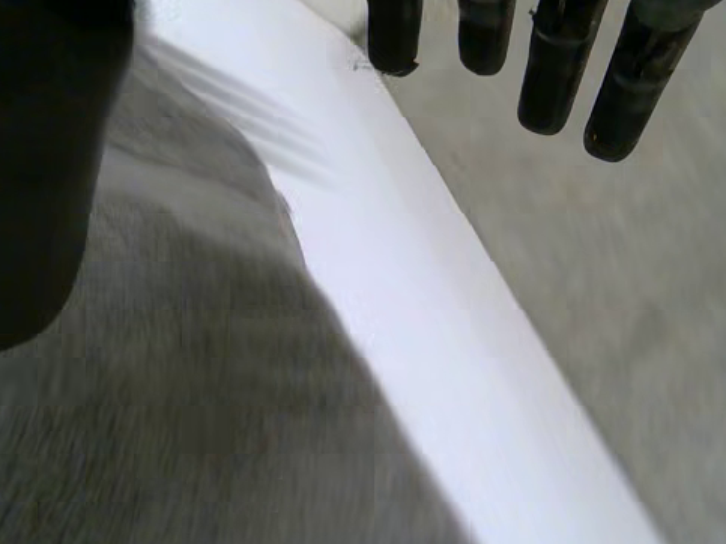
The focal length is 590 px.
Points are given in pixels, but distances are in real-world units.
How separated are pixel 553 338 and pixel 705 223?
19.2 cm

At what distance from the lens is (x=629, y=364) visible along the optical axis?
0.60 meters

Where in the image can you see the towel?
(119, 451)

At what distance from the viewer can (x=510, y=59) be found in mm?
744

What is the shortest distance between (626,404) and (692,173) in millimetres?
245

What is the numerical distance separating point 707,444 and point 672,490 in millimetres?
56

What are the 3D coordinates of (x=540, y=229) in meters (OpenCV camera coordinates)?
(0.206, -0.050, 0.686)

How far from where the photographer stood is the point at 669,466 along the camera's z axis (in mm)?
567

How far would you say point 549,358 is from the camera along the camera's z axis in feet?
2.11

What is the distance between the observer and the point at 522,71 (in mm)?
732

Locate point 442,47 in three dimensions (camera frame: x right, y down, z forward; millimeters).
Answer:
(109, -307, 811)

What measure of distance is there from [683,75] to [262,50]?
0.43m

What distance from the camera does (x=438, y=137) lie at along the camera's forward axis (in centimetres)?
79.1

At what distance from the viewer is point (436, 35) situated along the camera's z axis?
82.1 centimetres

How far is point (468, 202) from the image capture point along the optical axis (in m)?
0.75
